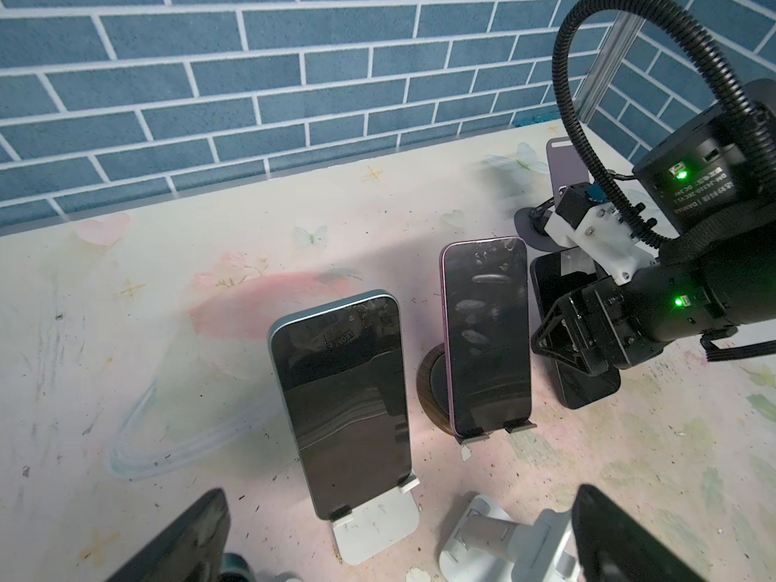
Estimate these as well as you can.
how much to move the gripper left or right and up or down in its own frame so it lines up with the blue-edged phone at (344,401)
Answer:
Left 3.1 centimetres; down 5.3 centimetres
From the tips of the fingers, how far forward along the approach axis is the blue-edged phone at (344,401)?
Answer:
8.9 centimetres
